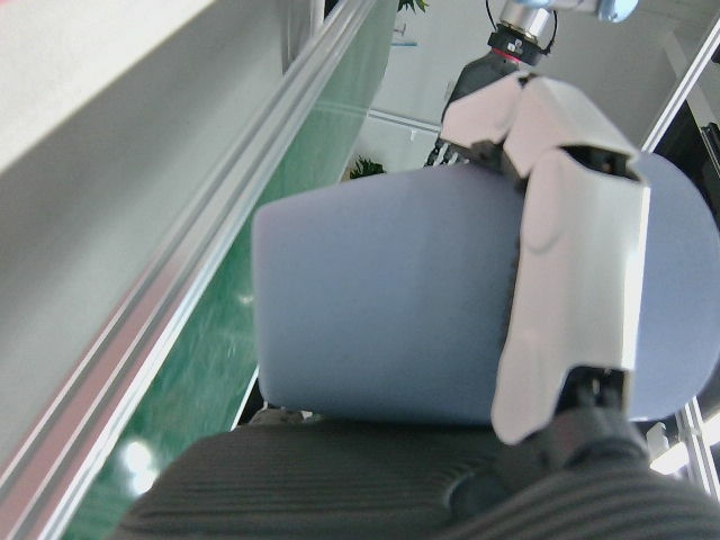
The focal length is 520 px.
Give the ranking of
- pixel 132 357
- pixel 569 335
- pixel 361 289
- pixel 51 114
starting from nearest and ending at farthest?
pixel 569 335
pixel 361 289
pixel 132 357
pixel 51 114

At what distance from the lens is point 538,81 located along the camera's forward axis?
0.099 metres

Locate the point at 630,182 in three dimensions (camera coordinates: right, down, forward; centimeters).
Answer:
(4.1, -1.4, 7.9)

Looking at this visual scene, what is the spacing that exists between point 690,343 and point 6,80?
0.439 meters

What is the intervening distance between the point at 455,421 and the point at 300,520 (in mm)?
42

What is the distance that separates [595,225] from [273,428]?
64 millimetres

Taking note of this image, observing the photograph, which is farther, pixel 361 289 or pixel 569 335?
pixel 361 289

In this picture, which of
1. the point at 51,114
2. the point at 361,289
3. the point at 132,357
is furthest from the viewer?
the point at 51,114

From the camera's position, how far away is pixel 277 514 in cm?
7.3

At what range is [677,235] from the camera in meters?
0.102

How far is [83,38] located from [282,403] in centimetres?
44.3

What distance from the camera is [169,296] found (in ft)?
1.281

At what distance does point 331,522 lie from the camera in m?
0.071

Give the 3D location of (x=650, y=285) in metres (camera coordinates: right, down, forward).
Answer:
(0.055, 0.002, 0.099)

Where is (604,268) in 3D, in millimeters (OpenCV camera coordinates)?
(35, -1, 75)

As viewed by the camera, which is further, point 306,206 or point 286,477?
point 306,206

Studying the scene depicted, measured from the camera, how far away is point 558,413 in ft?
0.239

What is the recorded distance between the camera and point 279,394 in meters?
0.114

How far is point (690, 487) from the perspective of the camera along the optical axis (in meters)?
0.064

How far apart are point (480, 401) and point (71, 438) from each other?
0.290 metres

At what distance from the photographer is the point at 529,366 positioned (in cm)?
7.7

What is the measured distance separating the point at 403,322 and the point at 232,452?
0.038 m
